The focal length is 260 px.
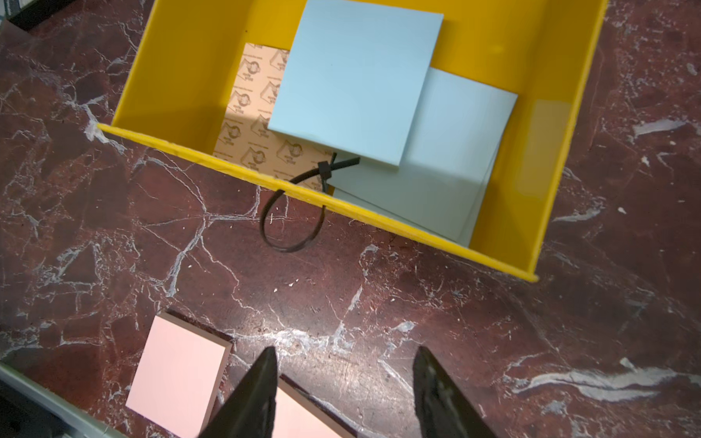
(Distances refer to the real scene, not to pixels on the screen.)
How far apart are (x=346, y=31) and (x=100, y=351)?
0.352 m

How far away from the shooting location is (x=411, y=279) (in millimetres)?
220

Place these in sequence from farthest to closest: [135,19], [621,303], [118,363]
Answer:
[135,19] > [118,363] > [621,303]

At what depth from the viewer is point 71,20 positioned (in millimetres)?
318

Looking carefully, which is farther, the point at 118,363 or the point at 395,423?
the point at 118,363

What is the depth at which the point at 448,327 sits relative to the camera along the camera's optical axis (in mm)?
212

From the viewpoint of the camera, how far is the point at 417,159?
0.149m

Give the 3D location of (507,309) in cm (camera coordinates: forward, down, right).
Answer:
(20.7, 6.4, 12.0)

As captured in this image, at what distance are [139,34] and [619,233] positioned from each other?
50.9cm

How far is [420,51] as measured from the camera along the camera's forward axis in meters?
0.166

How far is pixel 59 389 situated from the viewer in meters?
0.259

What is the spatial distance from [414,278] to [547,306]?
98mm

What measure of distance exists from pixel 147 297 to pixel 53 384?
0.129 metres

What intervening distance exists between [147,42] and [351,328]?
22.6cm

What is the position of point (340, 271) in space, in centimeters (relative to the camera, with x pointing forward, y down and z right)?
(23.0, 4.2, -0.9)

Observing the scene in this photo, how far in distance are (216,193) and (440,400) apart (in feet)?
0.827

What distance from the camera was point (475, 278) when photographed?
0.213m

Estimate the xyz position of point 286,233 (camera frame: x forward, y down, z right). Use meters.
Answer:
(0.241, 0.012, -0.059)

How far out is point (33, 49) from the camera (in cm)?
32.2

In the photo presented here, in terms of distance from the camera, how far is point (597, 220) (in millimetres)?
205

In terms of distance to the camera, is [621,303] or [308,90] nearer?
[308,90]

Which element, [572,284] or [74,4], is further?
[74,4]

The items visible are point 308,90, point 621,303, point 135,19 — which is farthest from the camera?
point 135,19
